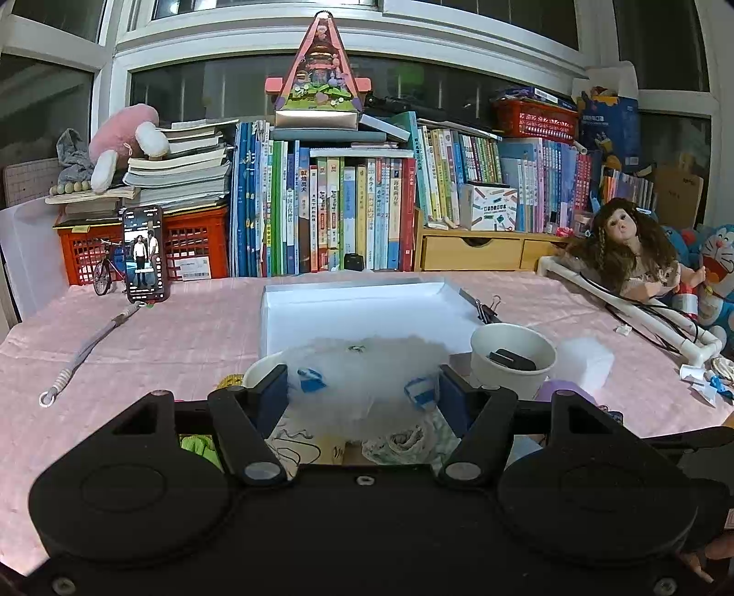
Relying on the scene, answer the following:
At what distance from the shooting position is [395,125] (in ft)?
2.154

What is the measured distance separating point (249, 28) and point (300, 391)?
0.865 meters

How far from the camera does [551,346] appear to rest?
25.8cm

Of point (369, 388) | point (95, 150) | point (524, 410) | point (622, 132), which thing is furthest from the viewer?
point (622, 132)

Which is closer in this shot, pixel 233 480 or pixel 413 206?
pixel 233 480

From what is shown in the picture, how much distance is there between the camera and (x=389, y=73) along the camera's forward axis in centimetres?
78.0

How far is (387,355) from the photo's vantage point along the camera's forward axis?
14.2cm

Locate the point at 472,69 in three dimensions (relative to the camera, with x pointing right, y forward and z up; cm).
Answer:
(28.8, 74.3, 58.4)

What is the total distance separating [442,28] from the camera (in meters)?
0.656

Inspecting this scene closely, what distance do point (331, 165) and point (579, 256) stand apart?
1.744ft

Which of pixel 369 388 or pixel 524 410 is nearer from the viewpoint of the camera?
pixel 524 410

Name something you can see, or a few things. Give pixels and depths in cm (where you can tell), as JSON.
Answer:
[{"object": "pink tablecloth", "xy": [161, 330], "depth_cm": 42.2}, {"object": "doll", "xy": [629, 248], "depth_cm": 50.8}, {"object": "white shallow box", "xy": [363, 312], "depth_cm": 50.5}, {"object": "cord", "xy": [87, 349]}, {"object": "stand", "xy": [143, 255], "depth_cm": 49.9}]

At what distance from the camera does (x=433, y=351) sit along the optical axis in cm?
15.2

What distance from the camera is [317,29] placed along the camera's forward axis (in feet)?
1.856

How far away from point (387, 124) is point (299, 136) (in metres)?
0.171

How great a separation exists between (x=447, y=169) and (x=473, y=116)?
34.5 centimetres

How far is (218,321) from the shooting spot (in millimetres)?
462

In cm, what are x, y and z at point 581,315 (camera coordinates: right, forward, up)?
(38.3, 51.9, -4.7)
